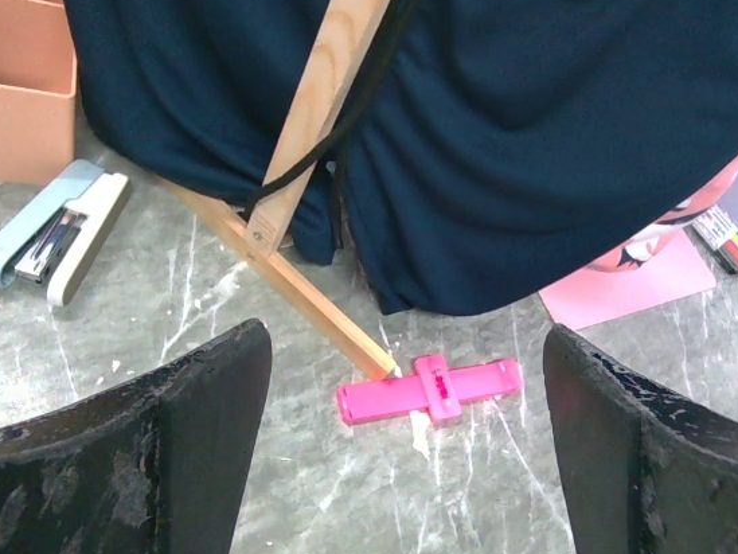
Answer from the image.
[request] Depth-wise, point column 121, row 81 or point column 484, row 327: which comes first? Answer in a sentence.
[reply] Between point column 121, row 81 and point column 484, row 327, the one closer to the camera is point column 121, row 81.
[request] Depth-wise, point column 623, row 170 or point column 136, row 182: which comes first? Answer in a sentence.
[reply] Between point column 623, row 170 and point column 136, row 182, the one closer to the camera is point column 623, row 170.
[request] Is point column 36, row 249 less than 66 centimeters from the camera?
[reply] Yep.
[request] how far point column 136, row 182 from point column 606, row 203
Give it in cm. Answer in a sentence.
[reply] The Euclidean distance from point column 136, row 182 to point column 606, row 203 measures 34.3 centimeters.
[request] What is the distance between the camera and point column 606, row 203 in cm? Answer in a sentence.
[reply] The camera's distance to point column 606, row 203 comes out to 33.9 centimeters.
[request] What's the depth of point column 276, row 183 in this frame in cm? Answer in a sentence.
[reply] The distance between the lens and point column 276, row 183 is 37.6 centimeters.
